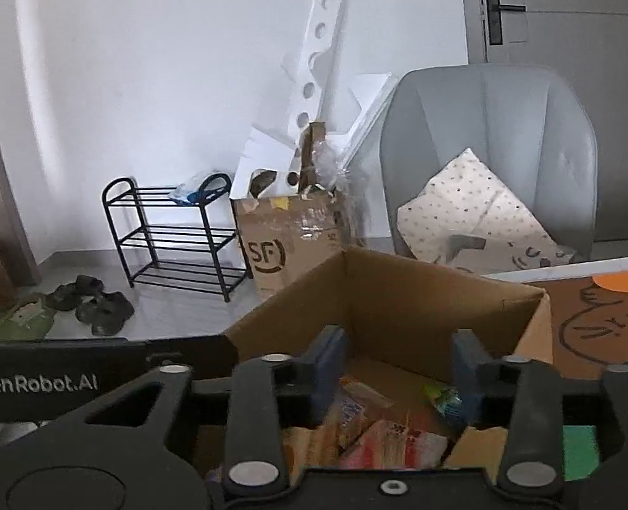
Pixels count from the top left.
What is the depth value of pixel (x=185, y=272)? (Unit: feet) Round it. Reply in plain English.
Somewhere near 7 feet.
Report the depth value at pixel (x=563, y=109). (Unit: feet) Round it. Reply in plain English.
Pixel (x=563, y=109) sits about 3 feet away.
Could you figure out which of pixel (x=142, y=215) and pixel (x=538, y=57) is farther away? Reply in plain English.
My answer is pixel (x=142, y=215).
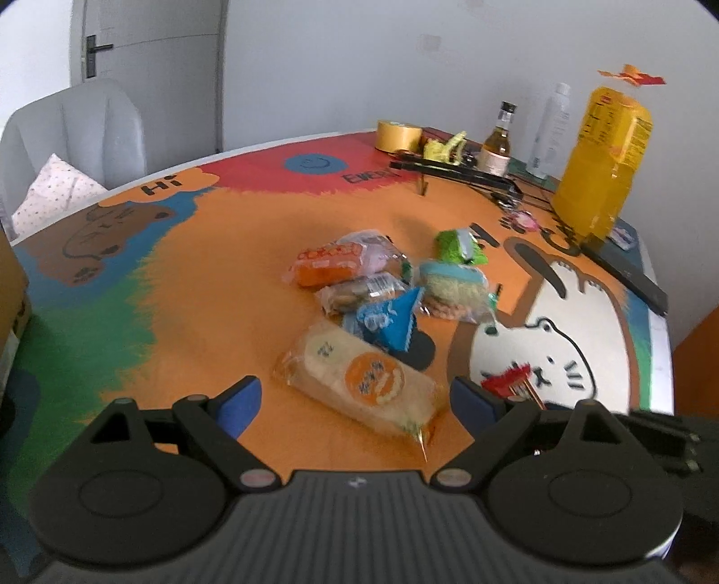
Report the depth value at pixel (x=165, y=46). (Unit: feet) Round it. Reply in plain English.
Pixel (x=165, y=46) sits about 4 feet away.
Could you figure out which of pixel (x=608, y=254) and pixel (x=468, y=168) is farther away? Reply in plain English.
My answer is pixel (x=468, y=168).
